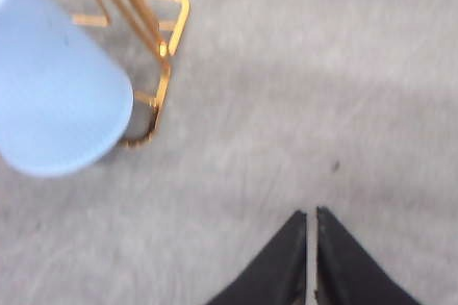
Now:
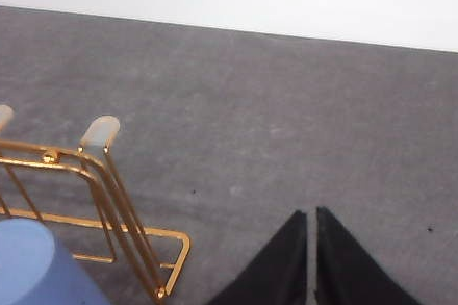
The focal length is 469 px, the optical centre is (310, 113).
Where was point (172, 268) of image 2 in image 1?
[172, 30]
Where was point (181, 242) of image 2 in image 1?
[180, 4]
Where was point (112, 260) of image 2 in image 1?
[107, 20]
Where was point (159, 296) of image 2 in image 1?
[162, 55]
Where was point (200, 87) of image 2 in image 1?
out of view
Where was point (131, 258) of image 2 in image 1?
[117, 2]
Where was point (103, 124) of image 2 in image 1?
out of view
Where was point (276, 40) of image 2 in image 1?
out of view
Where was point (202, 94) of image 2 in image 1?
out of view
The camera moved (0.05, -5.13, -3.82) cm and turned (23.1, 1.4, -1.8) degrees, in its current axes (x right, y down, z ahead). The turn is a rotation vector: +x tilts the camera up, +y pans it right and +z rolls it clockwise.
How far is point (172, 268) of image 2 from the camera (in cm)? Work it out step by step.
In image 1: (172, 30)
Lens distortion: small
Without the rotation = (172, 30) rotated by (-23.1, -1.4, 1.8) degrees = (158, 217)
Disparity in y = 217 - 268 = -51 px
Pixels from centre = 217 - 113 = 104 px
Depth = (focal length · move down - pixels from centre · move ahead) / disparity = (469 · (-5.13) - 104 · (-3.82)) / (-51) = (-2405.97 - (-397.28)) / (-51) = -2008.69 / (-51) = 39.4 cm
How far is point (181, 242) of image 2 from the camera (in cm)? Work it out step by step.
In image 1: (180, 4)
Lens distortion: small
Without the rotation = (180, 4) rotated by (-23.1, -1.4, 1.8) degrees = (170, 192)
Disparity in y = 192 - 242 = -50 px
Pixels from centre = 192 - 113 = 79 px
Depth = (focal length · move down - pixels from centre · move ahead) / disparity = (469 · (-5.13) - 79 · (-3.82)) / (-50) = (-2405.97 - (-301.78)) / (-50) = -2104.19 / (-50) = 42.1 cm
